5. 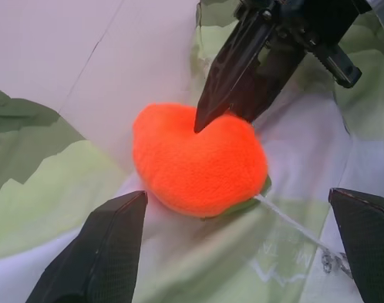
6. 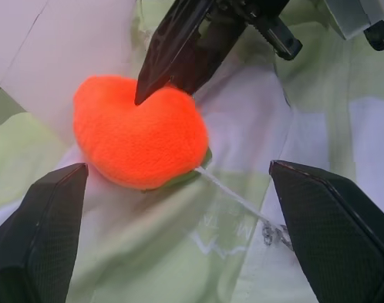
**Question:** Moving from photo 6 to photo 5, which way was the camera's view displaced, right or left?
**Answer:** left

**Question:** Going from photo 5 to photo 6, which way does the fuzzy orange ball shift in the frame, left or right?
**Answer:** left

